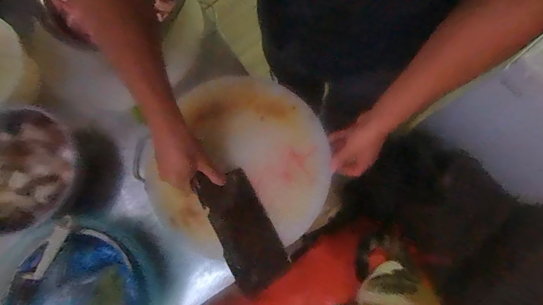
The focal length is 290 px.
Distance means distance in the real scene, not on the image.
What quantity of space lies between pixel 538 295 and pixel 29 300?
115.7 centimetres

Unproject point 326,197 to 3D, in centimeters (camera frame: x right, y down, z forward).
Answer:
(10.6, 8.7, 56.0)

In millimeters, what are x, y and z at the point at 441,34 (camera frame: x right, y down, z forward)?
(227, -158, 387)

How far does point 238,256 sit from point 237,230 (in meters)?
0.043

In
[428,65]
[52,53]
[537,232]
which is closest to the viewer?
[428,65]

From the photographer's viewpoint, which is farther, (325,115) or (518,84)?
(518,84)

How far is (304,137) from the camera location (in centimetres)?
57.8

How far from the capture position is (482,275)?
83.0cm

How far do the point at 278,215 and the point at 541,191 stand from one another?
802mm

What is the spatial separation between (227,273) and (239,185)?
166 millimetres

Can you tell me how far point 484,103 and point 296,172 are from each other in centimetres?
71.1

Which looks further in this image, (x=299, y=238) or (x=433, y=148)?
(x=433, y=148)

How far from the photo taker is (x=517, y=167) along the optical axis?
86.4 centimetres

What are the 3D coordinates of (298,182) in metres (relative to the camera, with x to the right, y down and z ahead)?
(0.053, 0.058, 0.571)

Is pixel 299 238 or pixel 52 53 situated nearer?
pixel 299 238

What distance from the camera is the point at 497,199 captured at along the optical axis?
2.869 feet

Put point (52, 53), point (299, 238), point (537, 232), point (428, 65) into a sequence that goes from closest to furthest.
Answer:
point (428, 65) → point (299, 238) → point (52, 53) → point (537, 232)

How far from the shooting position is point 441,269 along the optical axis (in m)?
0.861

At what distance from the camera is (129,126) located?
0.618 m

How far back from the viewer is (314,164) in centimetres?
57.3

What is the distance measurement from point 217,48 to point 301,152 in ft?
1.013

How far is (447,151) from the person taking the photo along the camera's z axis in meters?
0.941

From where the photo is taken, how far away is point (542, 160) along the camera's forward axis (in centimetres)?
83.2
